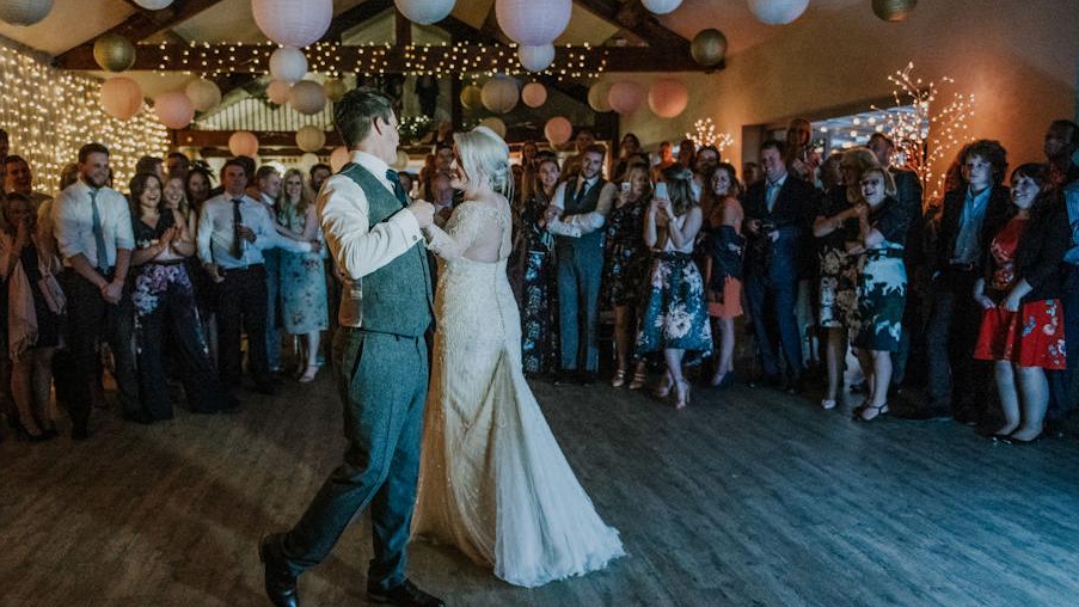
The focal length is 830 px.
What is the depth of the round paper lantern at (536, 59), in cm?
843.8
